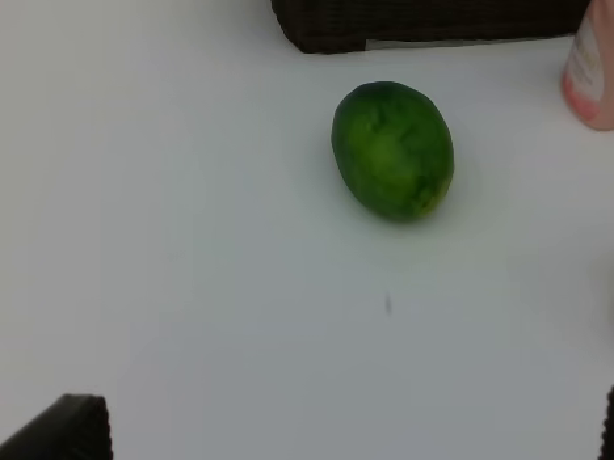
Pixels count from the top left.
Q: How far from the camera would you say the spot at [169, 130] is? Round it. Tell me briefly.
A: The spot at [169, 130] has a depth from the camera of 50 centimetres.
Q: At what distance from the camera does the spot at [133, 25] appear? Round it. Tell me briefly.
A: In camera coordinates, the spot at [133, 25] has a depth of 56 centimetres.
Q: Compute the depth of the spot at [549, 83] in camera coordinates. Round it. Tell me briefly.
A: In this image, the depth of the spot at [549, 83] is roughly 51 centimetres.
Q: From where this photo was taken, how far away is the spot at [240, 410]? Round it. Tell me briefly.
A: The range from the camera to the spot at [240, 410] is 39 centimetres.
